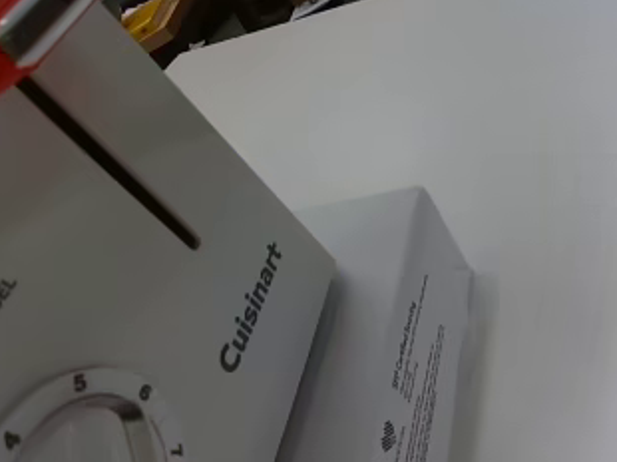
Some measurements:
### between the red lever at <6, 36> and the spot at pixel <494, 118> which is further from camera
the spot at pixel <494, 118>

